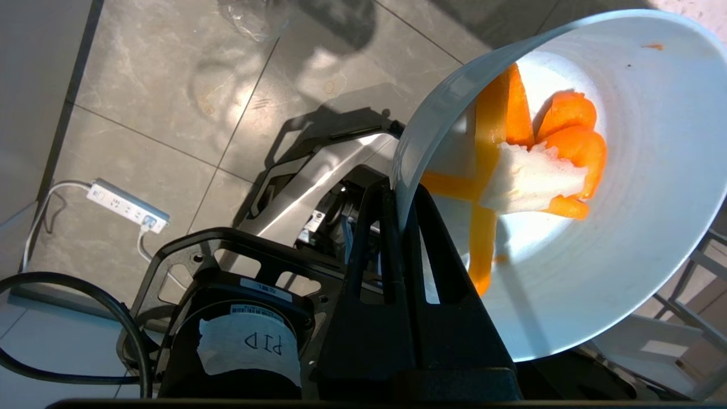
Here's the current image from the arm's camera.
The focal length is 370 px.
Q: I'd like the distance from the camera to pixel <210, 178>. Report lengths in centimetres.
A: 107.7 cm.
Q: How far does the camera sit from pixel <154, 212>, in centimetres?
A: 108.3 cm.
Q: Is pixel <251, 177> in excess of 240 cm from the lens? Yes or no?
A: No.
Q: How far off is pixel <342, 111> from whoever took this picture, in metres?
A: 1.045 m.
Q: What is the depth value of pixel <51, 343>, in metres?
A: 1.065 m.
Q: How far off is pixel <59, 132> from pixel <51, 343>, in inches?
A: 23.9 in.
